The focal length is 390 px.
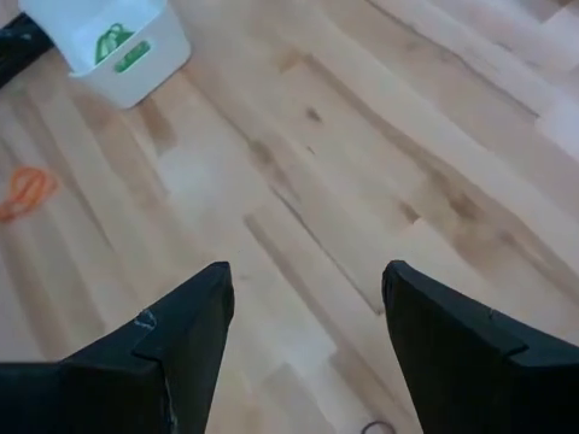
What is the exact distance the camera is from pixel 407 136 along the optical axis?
388mm

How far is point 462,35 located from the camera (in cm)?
40.9

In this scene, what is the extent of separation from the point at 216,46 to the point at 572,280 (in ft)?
1.45

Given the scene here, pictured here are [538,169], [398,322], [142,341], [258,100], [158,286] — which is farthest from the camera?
[258,100]

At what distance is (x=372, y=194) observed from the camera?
0.38 metres

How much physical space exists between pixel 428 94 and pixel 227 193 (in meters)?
0.23

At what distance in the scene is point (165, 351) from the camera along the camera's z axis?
0.196 feet

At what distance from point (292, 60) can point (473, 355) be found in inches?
16.98

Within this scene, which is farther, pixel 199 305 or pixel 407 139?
pixel 407 139

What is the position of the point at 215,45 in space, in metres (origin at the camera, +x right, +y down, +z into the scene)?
(-0.092, -0.213, 0.482)

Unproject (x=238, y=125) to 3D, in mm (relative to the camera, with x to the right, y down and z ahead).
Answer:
(-58, -102, 437)

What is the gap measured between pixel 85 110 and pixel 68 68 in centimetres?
8.8

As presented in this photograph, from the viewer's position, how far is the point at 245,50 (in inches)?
18.48

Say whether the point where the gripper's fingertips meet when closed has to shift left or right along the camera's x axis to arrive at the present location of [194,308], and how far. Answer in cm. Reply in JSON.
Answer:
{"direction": "left", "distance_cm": 2.5}

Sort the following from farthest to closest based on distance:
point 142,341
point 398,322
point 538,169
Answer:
point 538,169 → point 398,322 → point 142,341

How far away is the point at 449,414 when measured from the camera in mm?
76

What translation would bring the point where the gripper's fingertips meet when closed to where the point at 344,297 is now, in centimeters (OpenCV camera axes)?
(4.2, 5.4, 24.5)

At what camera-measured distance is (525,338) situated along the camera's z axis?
6.7 cm

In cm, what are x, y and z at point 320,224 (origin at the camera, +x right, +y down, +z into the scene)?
(2.9, 0.7, 38.0)

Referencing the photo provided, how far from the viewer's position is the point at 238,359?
0.36m

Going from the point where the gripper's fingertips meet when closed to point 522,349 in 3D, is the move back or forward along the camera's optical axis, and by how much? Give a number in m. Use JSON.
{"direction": "back", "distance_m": 0.046}

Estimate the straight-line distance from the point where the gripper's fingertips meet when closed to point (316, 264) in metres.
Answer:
0.26

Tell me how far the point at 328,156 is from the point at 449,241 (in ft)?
0.46

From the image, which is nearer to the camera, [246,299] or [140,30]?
[246,299]

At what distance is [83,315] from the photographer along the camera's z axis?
40.6 cm

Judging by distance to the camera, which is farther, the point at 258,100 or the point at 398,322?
the point at 258,100

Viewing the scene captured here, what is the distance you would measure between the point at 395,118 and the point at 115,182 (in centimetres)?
31.9
